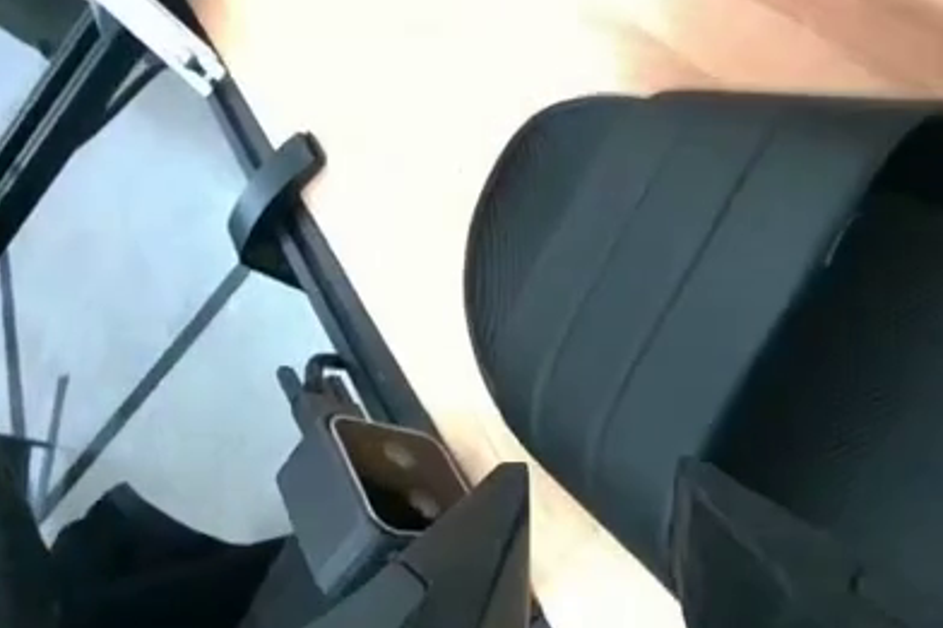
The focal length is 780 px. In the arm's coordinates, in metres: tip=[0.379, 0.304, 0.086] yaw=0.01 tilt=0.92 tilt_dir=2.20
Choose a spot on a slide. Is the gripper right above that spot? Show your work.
Slide: at (905, 381)
Where the gripper would land: (812, 549)
Gap right in the image: about 0.025 m
Gap up in the image: about 0.037 m
Image right, in the arm's axes = (cos(yaw), sin(yaw)) = (cos(0.01), sin(0.01)) = (1.000, 0.010)
Image up, in the arm's axes = (-sin(yaw), cos(yaw)) = (-0.010, 1.000)
Move = gap right * image right + gap up * image up = 0.025 * (1.000, 0.010) + 0.037 * (-0.010, 1.000) = (0.025, 0.037) m
Target = tip + move = (0.379, 0.304) + (0.025, 0.037) = (0.404, 0.341) m
Length of the move = sqrt(0.025^2 + 0.037^2) = 0.045 m
Lined up (within 0.02 m)? 0.045 >= 0.02, so no
